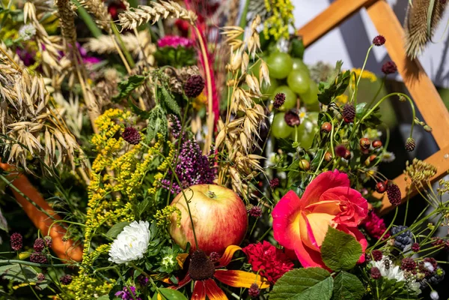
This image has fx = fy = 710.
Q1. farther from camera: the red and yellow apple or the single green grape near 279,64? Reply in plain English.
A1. the single green grape

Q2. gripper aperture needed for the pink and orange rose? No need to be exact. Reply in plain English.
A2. The pink and orange rose: about 8 centimeters.

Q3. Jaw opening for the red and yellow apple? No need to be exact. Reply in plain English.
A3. Roughly 7 centimeters.

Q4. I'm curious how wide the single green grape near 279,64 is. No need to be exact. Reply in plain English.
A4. Maybe 3 centimeters.

